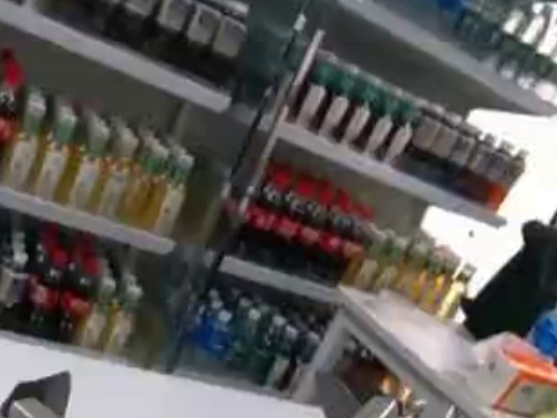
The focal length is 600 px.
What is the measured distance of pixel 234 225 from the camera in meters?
1.340

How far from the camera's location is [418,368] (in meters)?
1.231

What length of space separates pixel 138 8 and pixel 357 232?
2.696 ft

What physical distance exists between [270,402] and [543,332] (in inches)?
32.49

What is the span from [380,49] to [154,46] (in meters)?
0.728

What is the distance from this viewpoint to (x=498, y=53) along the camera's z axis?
181.2cm

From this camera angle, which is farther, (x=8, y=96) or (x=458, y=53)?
(x=458, y=53)

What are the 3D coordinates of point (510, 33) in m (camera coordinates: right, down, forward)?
(0.608, -0.468, 1.775)

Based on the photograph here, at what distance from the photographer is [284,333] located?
5.382ft

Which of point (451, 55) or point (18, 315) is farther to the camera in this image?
point (451, 55)

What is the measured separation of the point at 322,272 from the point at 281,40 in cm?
66.2

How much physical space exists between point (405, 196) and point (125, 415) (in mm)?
1705

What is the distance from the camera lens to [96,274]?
1373mm

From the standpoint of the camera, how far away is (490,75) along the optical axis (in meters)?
1.708

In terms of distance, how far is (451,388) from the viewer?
1.161 metres

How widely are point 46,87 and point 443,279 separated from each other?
124.3cm

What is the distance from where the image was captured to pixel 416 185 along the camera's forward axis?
1693 millimetres

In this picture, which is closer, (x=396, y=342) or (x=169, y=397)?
(x=169, y=397)

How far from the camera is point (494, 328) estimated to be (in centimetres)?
162.2

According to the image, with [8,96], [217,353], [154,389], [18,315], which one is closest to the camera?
[154,389]

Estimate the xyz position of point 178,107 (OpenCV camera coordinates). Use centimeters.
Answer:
(-28.6, -28.5, 167.7)

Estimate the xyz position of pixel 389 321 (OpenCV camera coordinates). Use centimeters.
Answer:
(24.0, 25.2, 139.2)

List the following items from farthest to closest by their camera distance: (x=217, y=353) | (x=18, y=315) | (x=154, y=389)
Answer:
(x=217, y=353), (x=18, y=315), (x=154, y=389)
